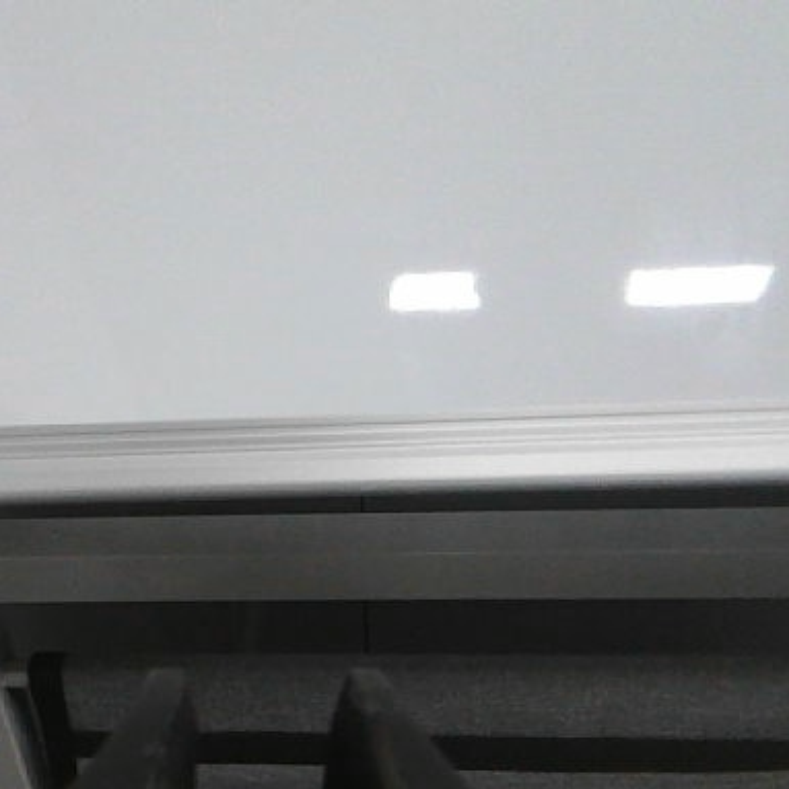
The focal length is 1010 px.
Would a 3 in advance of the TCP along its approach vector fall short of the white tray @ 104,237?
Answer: yes
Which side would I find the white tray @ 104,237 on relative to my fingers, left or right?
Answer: left
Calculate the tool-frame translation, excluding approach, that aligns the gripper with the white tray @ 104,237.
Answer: 1.5 in to the left, 1.3 in up
